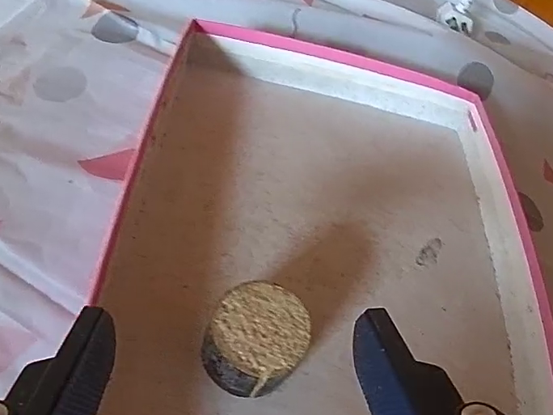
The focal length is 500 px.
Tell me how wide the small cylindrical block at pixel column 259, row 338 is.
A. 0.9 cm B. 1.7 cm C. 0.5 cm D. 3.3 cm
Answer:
D
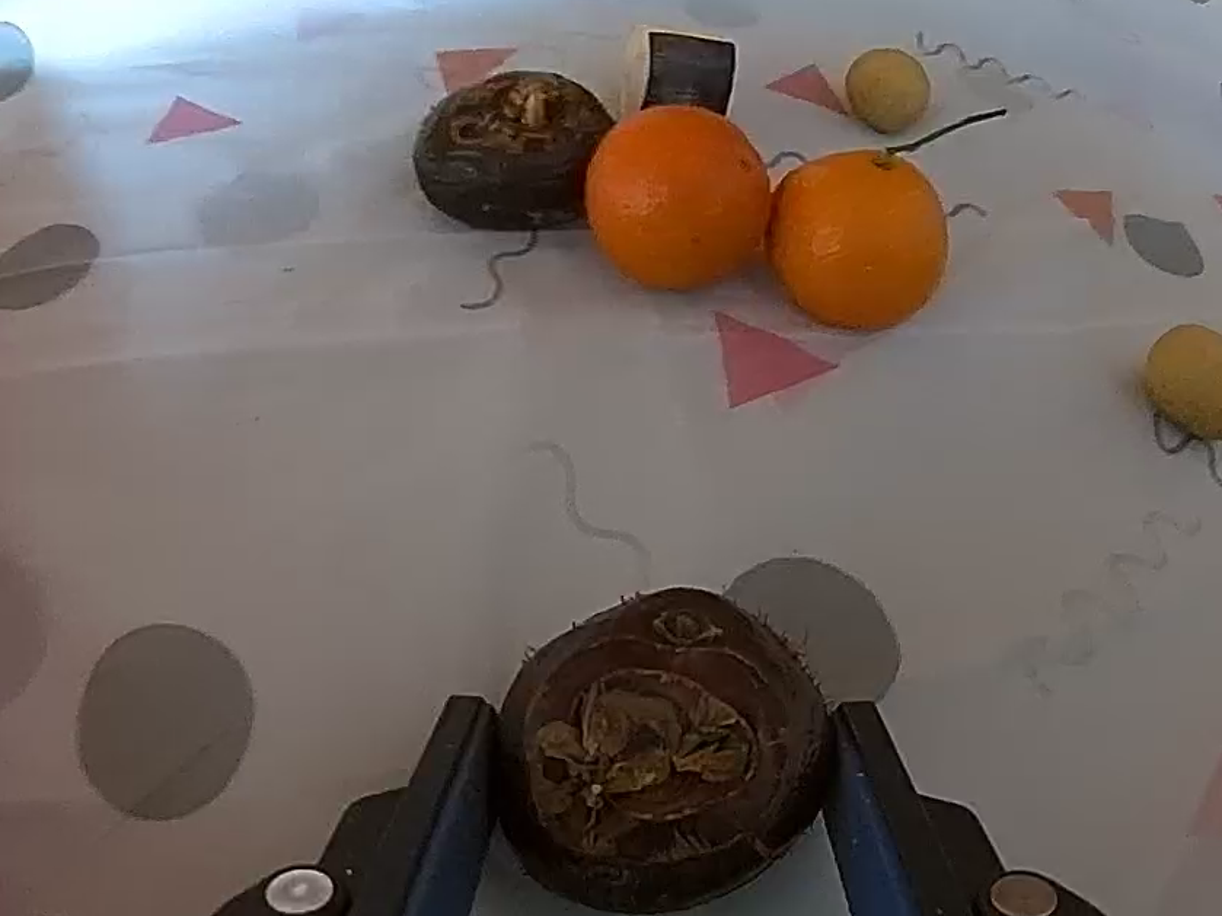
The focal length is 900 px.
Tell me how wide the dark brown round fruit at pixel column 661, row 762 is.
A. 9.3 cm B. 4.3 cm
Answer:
B
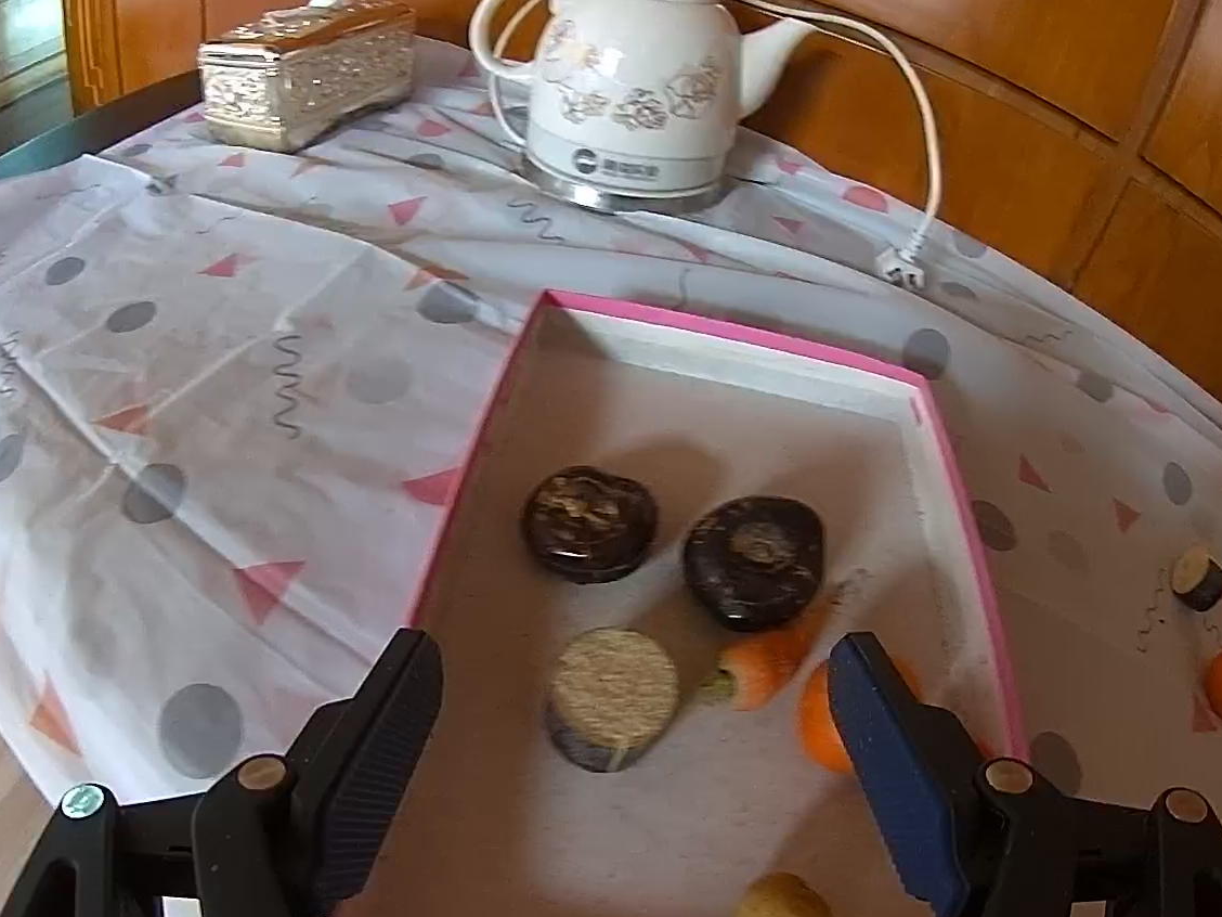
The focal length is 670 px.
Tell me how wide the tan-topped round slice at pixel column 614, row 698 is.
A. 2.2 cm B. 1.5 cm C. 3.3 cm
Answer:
C
